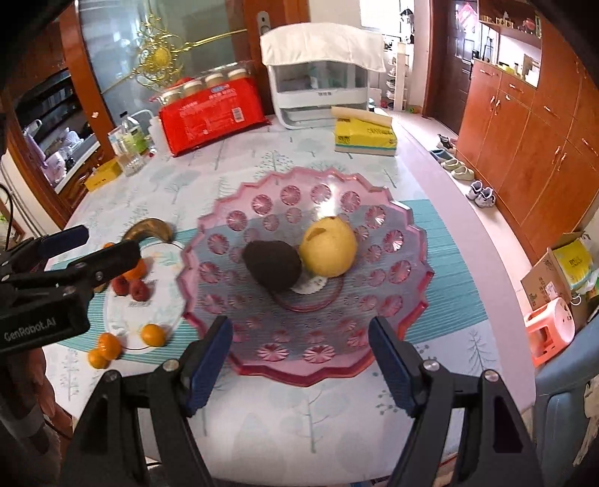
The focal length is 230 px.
Q1. Would you say the point at x=166, y=114 or the point at x=268, y=348 is farther from the camera? Format: JSON
A1. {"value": "point at x=166, y=114"}

Q2. Based on this photo, what's the distance between the point at x=153, y=297 and the point at x=254, y=176 in cm? Format: JSON
A2. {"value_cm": 29.1}

Q3. How far does the point at x=268, y=348 sit from the point at x=145, y=182 in cm? Format: JSON
A3. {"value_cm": 56.6}

Q4. What's the z-distance of the point at x=254, y=176 from the camera in cm? Format: JSON
A4. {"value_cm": 42.8}

Q5. Range to the point at x=145, y=182 in cm? Format: JSON
A5. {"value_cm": 49.3}

Q6. What distance separates the point at x=153, y=297 from the camera in cm? Format: JSON
A6. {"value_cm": 28.9}

